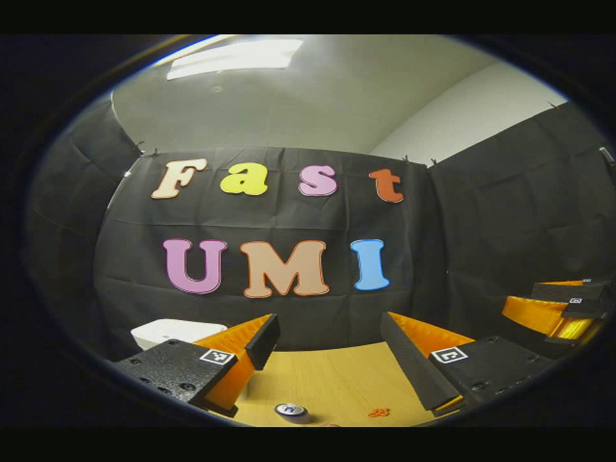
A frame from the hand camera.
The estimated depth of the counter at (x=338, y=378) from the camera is 53 centimeters.
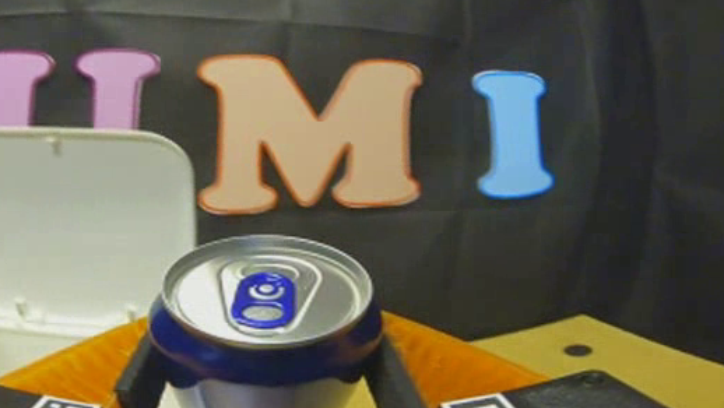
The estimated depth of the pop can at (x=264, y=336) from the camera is 11 centimeters.
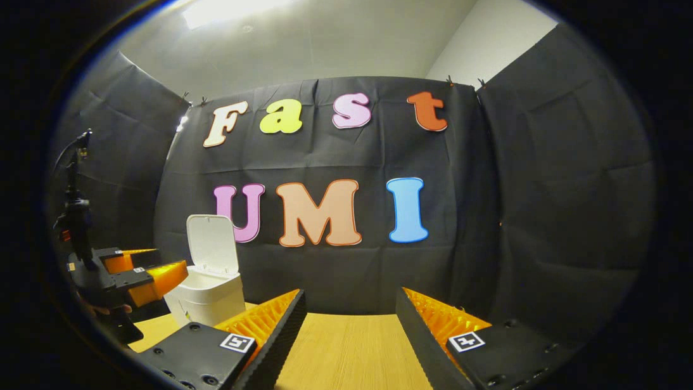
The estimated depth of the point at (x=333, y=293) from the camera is 74 centimeters.
